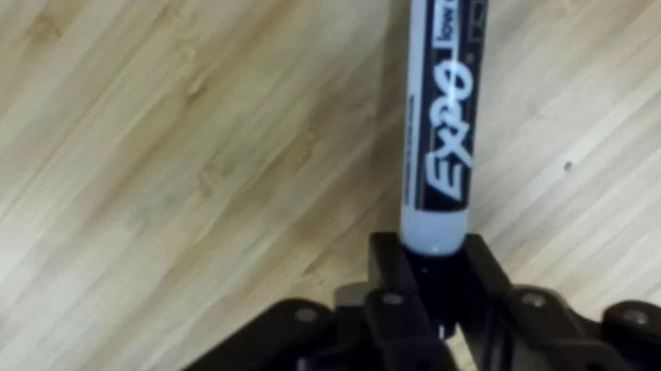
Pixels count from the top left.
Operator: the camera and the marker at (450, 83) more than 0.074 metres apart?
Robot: Yes
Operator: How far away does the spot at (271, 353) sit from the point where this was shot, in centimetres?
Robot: About 10.6 centimetres
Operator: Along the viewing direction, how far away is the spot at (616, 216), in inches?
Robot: About 7.9 inches
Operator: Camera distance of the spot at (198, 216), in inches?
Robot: About 7.0 inches
